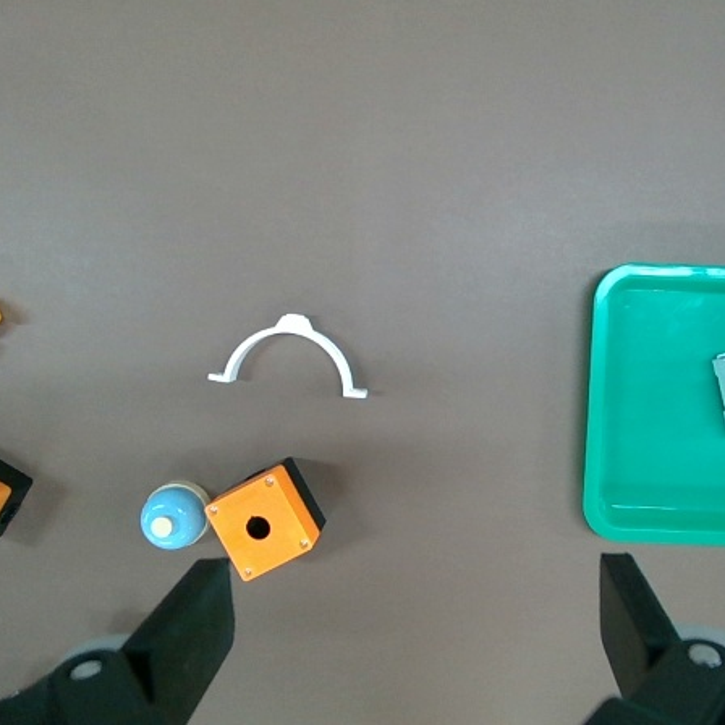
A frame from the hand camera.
To grasp the orange box at pixel [267, 521], the jaws have to slide left.
The forward offset of the orange box at pixel [267, 521] from the gripper's fingertips along the gripper's pointing direction is 38.1 centimetres.
